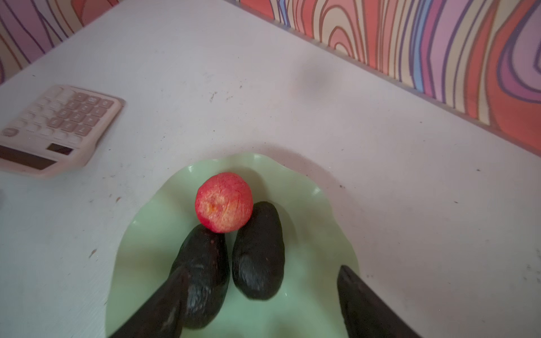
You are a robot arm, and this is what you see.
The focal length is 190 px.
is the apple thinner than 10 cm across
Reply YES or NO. YES
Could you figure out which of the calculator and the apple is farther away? calculator
